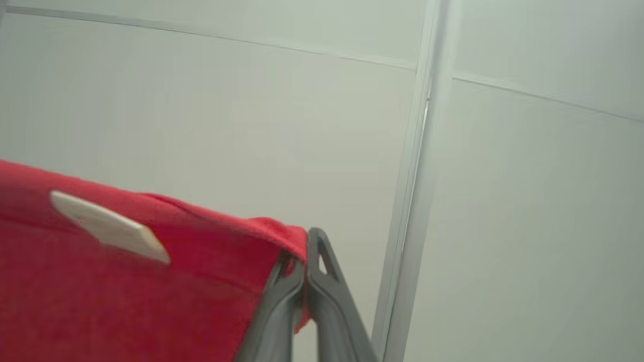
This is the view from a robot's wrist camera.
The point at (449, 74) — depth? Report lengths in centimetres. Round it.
Somewhere near 58 centimetres.
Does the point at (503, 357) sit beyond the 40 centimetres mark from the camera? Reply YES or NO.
YES
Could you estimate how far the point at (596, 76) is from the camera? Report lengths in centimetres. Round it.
It's roughly 59 centimetres from the lens.
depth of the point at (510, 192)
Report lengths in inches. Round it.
Approximately 22 inches.
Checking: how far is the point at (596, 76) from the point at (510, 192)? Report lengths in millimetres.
My estimate is 286 millimetres.
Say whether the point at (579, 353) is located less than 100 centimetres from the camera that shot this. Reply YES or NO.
YES
